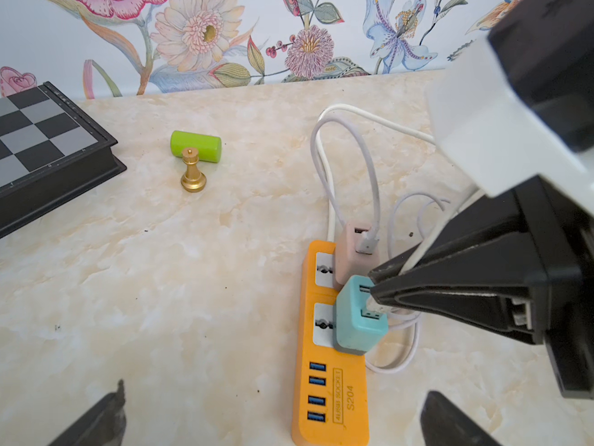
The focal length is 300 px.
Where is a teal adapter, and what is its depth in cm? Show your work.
Pixel: (361, 325)
Edge pixels: (361, 276), (361, 353)
Span in pixels = 353 − 276 = 77 px
True span ≈ 5.4 cm
Distance = focal length × true span / span in pixels = 300 × 5.4 / 77 = 21.0 cm
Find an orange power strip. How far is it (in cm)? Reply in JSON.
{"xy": [331, 400], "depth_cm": 21.0}
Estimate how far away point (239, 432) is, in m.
0.223
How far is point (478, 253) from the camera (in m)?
0.124
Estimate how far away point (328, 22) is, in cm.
51.0
